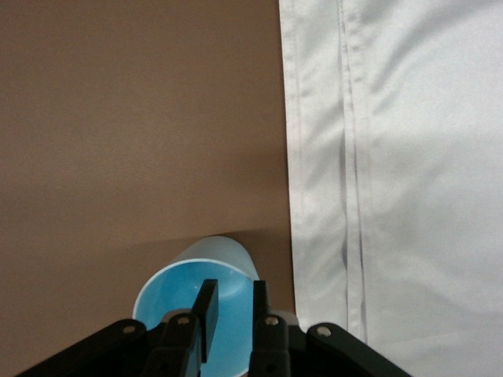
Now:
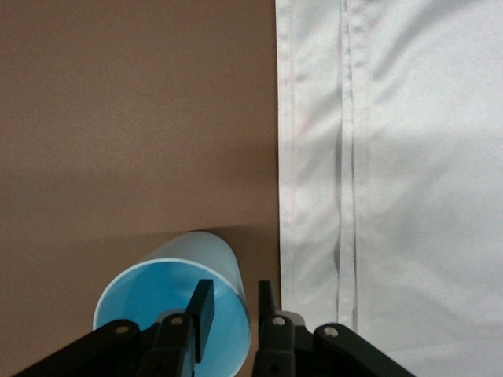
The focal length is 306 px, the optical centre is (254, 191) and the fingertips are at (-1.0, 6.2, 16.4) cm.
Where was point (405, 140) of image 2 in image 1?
[402, 146]
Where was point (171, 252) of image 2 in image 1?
[193, 256]
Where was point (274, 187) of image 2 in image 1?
[285, 192]
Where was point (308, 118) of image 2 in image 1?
[314, 129]
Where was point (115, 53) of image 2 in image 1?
[136, 75]
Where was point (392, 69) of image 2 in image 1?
[388, 82]
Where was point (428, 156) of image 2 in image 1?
[425, 159]
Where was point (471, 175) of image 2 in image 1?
[465, 175]
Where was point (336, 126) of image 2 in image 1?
[340, 135]
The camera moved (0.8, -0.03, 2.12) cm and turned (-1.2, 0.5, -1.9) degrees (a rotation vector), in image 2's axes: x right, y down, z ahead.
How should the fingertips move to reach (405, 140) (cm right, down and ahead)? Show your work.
Same point in image 1: (402, 146)
Lens distortion: small
With the camera's turn undone = (402, 146) rotated by (1.2, -0.5, 1.9) degrees = (401, 145)
Parallax in y = 145 − 140 = 5 px, too small to triangulate
Estimated depth ≈ 21.5 cm
Right of the camera = (x − centre x) × depth / focal length = (405 − 254) × 21.5 / 306 = 10.6 cm
Down from the camera = (y − centre y) × depth / focal length = (140 − 191) × 21.5 / 306 = -3.6 cm
From the fingertips = (right, down, depth) − fingertips = (10.6, -3.6, 21.5) − (-1.0, 6.2, 16.4) = (11.6, -9.8, 5.1) cm
Is that point where the fingertips would close? no
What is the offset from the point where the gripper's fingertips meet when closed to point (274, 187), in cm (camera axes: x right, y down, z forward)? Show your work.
Same point in image 1: (285, 192)
Lens distortion: small
With the camera's turn undone = (285, 192) rotated by (1.2, -0.5, 1.9) degrees = (282, 187)
Parallax in x = 282 − 274 = 8 px, too small to triangulate
Estimated depth ≈ 22.0 cm
Right of the camera = (x − centre x) × depth / focal length = (274 − 254) × 22.0 / 306 = 1.4 cm
Down from the camera = (y − centre y) × depth / focal length = (187 − 191) × 22.0 / 306 = -0.3 cm
From the fingertips = (right, down, depth) − fingertips = (1.4, -0.3, 22.0) − (-1.0, 6.2, 16.4) = (2.4, -6.5, 5.6) cm
Is that point where the fingertips would close? no
